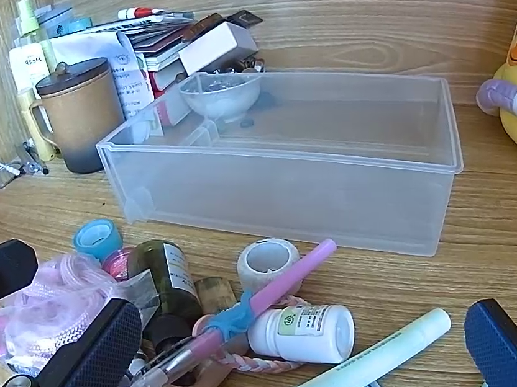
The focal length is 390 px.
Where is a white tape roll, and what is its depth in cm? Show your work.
Location: (267, 260)
Edges: (239, 279), (288, 240)
Span in pixels = sqrt((288 - 239)^2 + (279 - 240)^2) = 63 px
True span ≈ 4.0 cm
Depth = focal length * true span / span in pixels = 390 * 4.0 / 63 = 24.8 cm
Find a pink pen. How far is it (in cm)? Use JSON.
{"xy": [242, 312], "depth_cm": 18.4}
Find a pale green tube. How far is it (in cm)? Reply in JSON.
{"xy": [360, 368], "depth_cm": 16.6}
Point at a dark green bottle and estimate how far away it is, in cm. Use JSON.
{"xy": [166, 274], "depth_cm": 20.2}
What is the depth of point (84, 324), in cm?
16.0
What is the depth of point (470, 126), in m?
0.40
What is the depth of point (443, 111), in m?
0.28
